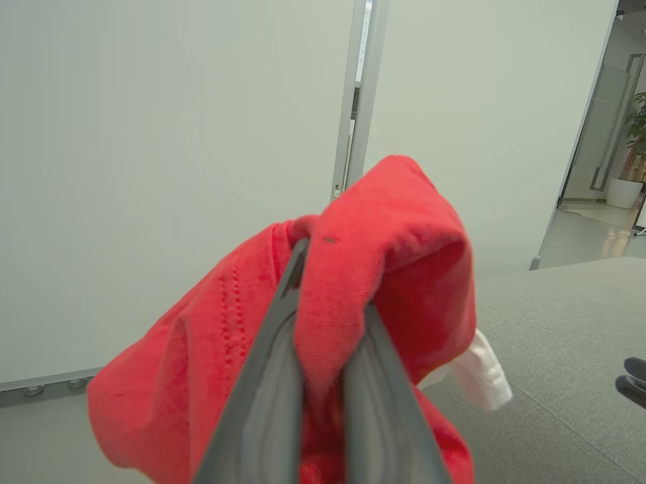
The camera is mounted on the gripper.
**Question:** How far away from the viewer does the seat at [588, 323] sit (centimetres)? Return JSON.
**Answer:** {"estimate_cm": 57.4}

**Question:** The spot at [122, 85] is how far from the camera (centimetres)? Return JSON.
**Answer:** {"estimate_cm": 54.8}

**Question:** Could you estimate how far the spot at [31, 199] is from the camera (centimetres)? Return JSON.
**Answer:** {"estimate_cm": 54.3}

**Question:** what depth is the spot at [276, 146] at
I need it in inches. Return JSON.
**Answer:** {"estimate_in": 28.4}

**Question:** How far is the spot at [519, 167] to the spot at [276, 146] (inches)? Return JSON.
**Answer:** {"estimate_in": 35.2}

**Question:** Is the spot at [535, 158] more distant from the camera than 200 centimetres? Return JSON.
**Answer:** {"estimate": false}

